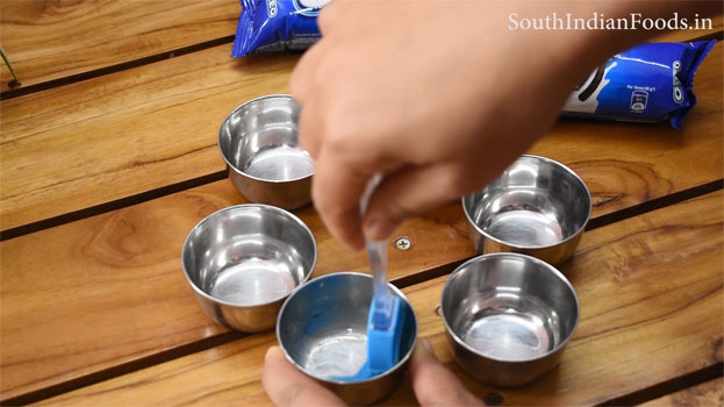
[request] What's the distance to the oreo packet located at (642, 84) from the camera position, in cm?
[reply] Approx. 68.1 cm.
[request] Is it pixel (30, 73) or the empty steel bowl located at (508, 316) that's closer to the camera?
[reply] The empty steel bowl located at (508, 316).
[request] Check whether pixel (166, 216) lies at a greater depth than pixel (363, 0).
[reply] Yes.
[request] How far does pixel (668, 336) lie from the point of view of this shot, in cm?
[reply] Approx. 58.1 cm.
